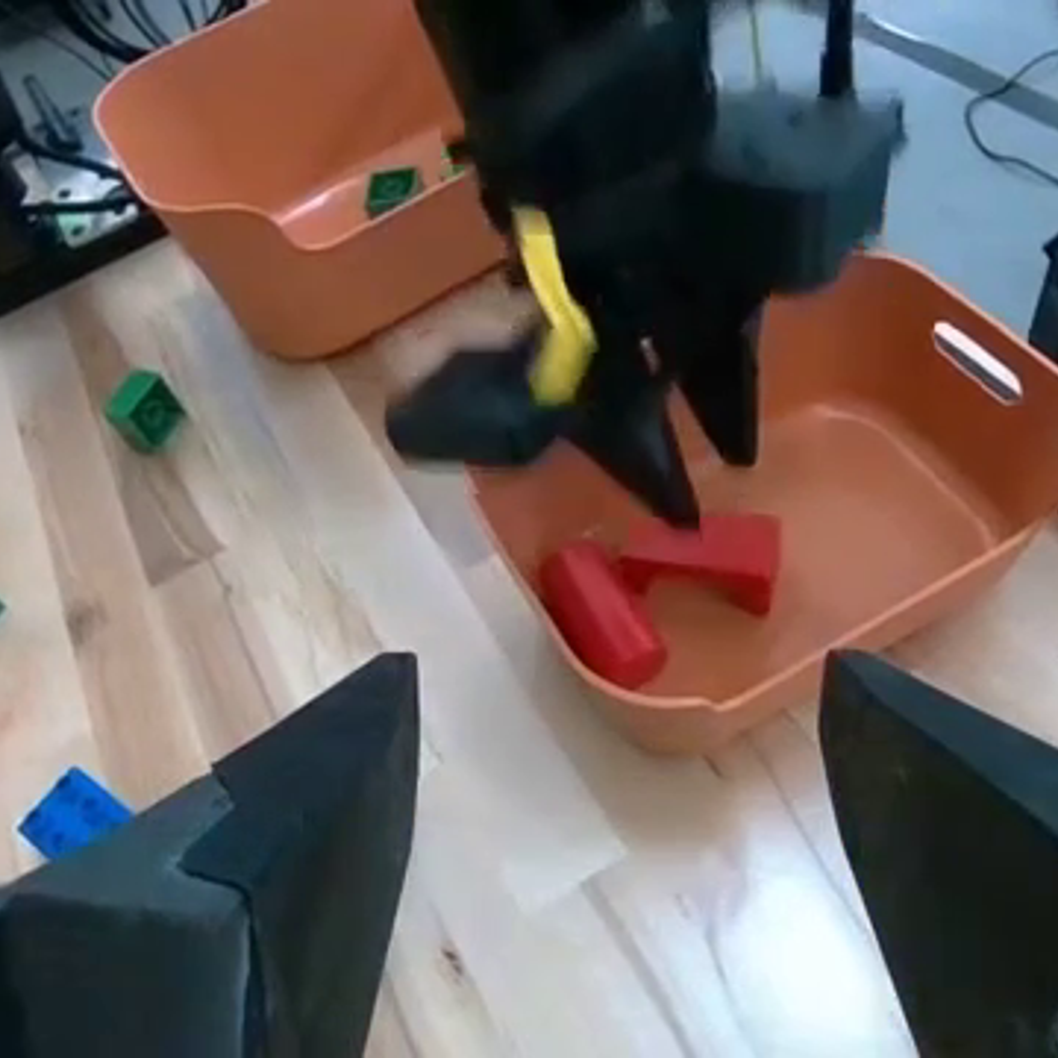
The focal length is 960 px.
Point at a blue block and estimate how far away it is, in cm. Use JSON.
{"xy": [77, 812], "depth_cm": 37.9}
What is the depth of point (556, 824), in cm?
36.0
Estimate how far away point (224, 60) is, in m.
0.561
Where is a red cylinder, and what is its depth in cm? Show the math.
Location: (601, 615)
Opposite edges: (565, 639), (632, 596)
Span in the image = sqrt((632 - 565)**2 + (639 - 596)**2) = 80 px
Actual span ~ 3.2 cm
Depth = focal length * actual span / span in the image = 960 * 3.2 / 80 = 38.4 cm
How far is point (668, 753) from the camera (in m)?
0.366
